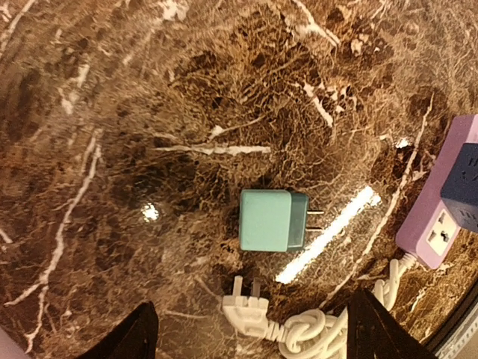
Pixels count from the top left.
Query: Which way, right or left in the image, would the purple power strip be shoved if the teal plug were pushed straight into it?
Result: right
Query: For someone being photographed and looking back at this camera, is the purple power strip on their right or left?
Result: left
